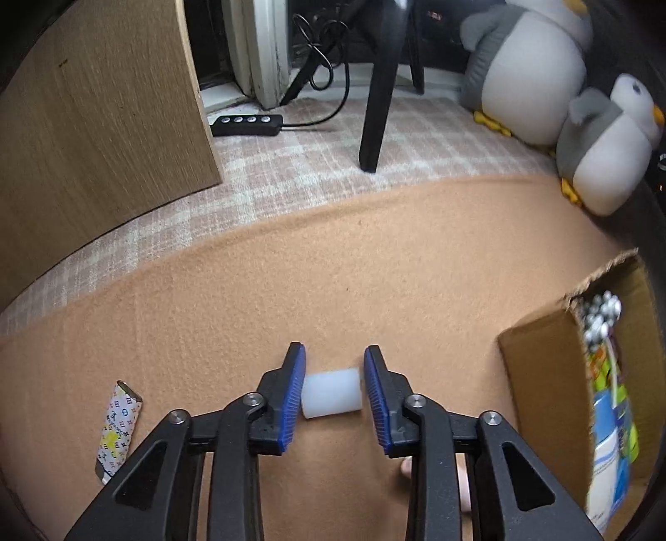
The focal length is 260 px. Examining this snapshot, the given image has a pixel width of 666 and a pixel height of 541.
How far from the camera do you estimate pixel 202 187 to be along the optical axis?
18.0 cm

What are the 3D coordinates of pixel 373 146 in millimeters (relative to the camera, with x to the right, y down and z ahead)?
(32, -106, 181)

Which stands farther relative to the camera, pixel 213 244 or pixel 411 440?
pixel 213 244

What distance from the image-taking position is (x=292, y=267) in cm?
15.5

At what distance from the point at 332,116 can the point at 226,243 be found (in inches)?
6.03

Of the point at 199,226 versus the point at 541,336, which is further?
the point at 199,226

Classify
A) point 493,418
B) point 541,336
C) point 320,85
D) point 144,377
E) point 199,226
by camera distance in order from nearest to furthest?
point 493,418 → point 541,336 → point 144,377 → point 199,226 → point 320,85

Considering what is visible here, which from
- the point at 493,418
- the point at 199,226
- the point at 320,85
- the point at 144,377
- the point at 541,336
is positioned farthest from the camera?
the point at 320,85

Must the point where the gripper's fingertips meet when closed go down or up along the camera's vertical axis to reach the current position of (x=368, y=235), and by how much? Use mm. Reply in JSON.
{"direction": "up", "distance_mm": 65}

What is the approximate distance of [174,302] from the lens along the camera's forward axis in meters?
0.14

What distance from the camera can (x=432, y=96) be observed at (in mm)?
269

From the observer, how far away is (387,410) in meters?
0.08

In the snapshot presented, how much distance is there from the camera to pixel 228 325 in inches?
5.48

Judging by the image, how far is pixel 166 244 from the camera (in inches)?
6.41

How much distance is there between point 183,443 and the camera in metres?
0.05

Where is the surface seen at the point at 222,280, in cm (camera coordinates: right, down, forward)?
(-6.9, 0.0, 15.0)

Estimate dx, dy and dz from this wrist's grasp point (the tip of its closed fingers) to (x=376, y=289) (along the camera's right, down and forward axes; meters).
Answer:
(0.026, -0.030, 0.021)

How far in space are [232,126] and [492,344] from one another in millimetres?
288

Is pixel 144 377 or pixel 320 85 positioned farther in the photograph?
pixel 320 85

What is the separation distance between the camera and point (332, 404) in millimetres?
115

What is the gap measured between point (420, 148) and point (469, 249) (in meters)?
0.12

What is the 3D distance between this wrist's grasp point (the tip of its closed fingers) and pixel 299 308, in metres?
0.03

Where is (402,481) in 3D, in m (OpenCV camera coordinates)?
(0.039, 0.113, 0.108)

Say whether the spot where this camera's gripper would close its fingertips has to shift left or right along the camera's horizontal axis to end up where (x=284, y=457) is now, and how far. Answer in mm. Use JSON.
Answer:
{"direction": "left", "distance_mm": 26}

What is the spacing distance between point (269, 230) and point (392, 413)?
134 millimetres

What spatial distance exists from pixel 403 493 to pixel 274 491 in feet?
0.24

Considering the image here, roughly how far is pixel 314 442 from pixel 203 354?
0.261 ft
